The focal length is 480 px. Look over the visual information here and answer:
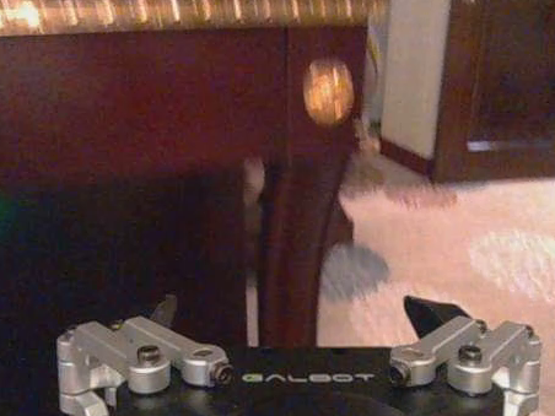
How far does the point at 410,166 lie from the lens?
2.319 metres

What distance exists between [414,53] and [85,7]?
6.958ft

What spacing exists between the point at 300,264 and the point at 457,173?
1814mm

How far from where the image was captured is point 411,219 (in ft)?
5.987

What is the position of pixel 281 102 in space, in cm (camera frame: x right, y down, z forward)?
(0.3, -8.5, 38.4)

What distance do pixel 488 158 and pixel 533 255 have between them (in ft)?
2.208

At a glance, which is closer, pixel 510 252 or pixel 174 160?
pixel 174 160

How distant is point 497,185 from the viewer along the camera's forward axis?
6.966ft

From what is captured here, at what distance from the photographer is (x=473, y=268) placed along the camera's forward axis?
151.0 cm

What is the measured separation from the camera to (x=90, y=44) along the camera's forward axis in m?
0.315

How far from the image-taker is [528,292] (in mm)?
1385

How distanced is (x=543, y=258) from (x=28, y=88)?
1637 millimetres

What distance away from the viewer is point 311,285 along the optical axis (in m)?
0.539

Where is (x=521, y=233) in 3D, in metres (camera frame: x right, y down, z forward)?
(0.866, 0.091, 1.719)

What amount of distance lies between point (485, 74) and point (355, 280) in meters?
1.123

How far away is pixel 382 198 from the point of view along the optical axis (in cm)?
201.3

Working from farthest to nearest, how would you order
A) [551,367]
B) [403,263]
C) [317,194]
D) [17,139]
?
[403,263] > [551,367] > [317,194] > [17,139]

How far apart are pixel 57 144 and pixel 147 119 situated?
0.216 feet

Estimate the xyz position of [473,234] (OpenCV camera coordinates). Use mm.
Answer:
(691, 94, 1709)

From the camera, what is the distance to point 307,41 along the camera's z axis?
14.46 inches

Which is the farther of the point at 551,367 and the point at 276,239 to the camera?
the point at 551,367

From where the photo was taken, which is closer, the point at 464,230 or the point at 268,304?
the point at 268,304

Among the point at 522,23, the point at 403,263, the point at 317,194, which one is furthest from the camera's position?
the point at 522,23
